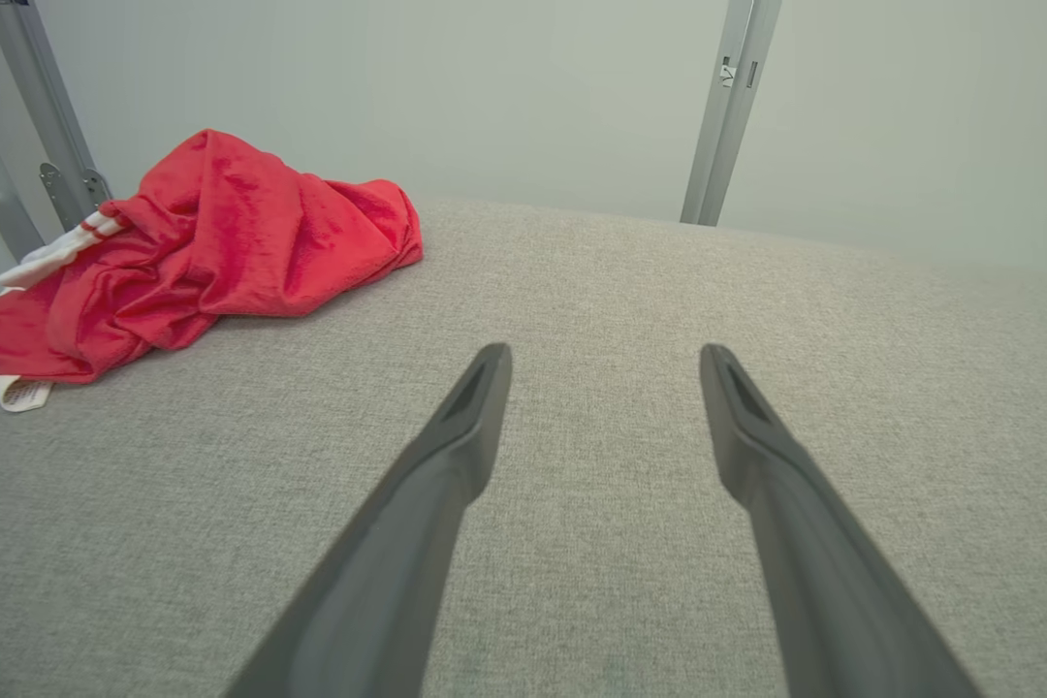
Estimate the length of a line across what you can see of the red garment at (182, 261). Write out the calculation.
Physical size ~ 8.7 cm
Opposite edges: (153, 168), (204, 331)
Apparent size = sqrt((204 - 153)**2 + (331 - 168)**2) = 171 px
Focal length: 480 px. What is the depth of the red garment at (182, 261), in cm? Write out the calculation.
Distance = focal length * physical size / apparent size = 480 * 8.7 / 171 = 24.4 cm
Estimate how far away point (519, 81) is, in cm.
63.7
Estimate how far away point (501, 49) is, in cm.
61.4
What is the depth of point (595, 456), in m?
0.207
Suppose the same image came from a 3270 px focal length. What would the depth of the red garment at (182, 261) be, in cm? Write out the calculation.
Distance = focal length * physical size / apparent size = 3270 * 8.7 / 171 = 166.4 cm
